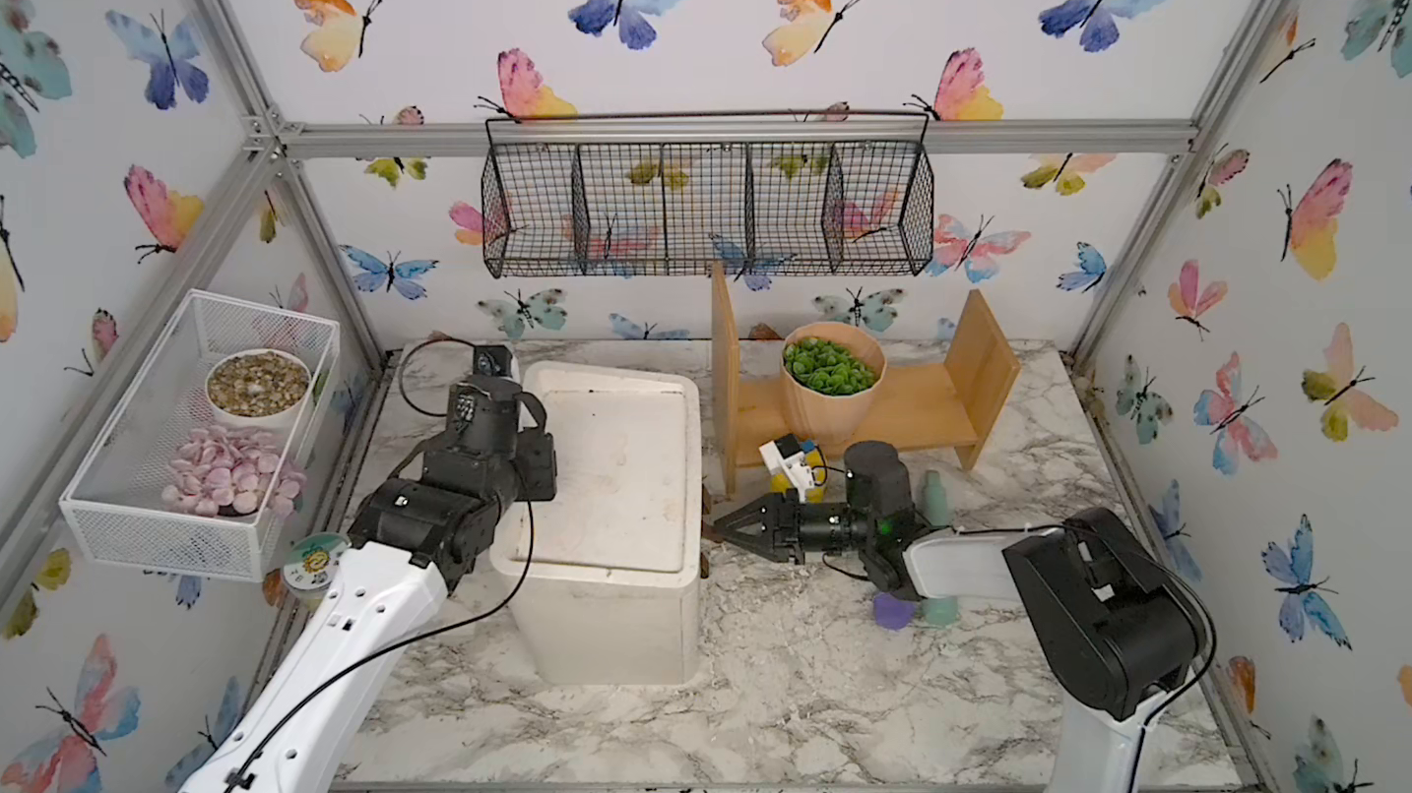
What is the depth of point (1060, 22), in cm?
87.7
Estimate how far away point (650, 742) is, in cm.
85.0
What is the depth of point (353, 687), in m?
0.446
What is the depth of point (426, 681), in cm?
89.2
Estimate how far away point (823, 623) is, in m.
0.938
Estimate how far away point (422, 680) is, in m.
0.893
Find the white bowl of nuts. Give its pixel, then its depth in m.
(252, 387), 0.736 m
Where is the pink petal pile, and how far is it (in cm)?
(215, 468), 63.6 cm
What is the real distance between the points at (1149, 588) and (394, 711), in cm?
78.8
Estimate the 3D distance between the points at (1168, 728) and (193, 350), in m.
1.168
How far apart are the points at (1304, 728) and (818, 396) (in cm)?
64.0
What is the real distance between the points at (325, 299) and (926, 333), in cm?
95.6
